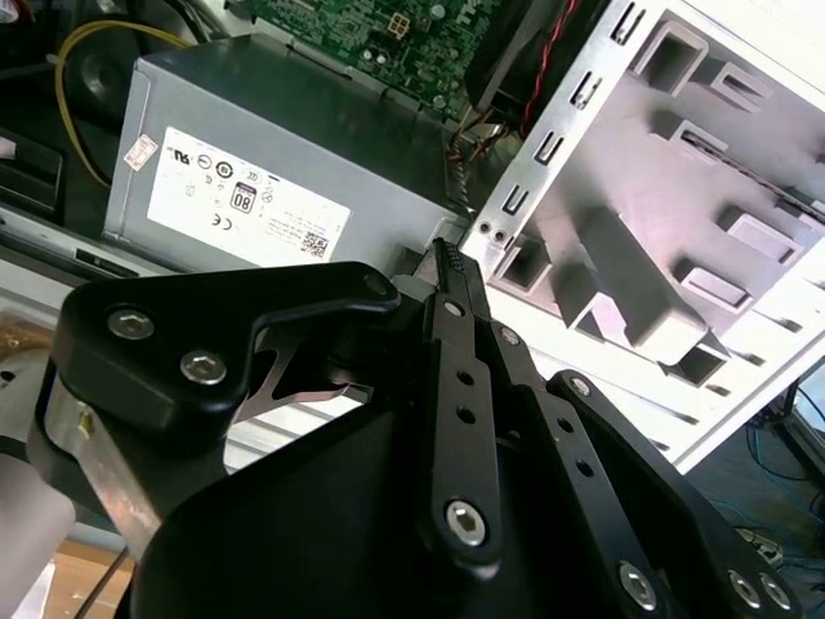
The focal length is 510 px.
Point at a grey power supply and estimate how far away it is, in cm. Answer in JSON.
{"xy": [259, 160], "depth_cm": 20.1}
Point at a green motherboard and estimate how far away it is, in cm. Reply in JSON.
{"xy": [417, 45], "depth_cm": 30.3}
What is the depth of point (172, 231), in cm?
21.8
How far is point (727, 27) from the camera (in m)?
0.30
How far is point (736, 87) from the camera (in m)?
0.30
